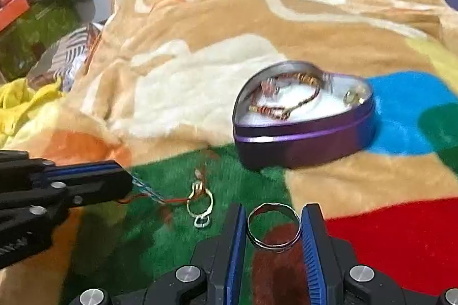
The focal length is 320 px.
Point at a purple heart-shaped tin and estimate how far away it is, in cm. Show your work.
Pixel: (304, 138)
Edges: (232, 121), (376, 105)
Size in pixels = sqrt((376 - 232)**2 + (121 - 105)**2) = 145 px
Actual size ~ 9.6 cm
Depth = focal length * actual size / size in pixels = 320 * 9.6 / 145 = 21.2 cm
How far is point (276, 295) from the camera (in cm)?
14.4
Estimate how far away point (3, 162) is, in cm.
13.9
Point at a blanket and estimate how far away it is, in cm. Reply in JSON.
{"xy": [456, 248], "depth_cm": 13.6}
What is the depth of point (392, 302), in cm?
6.5
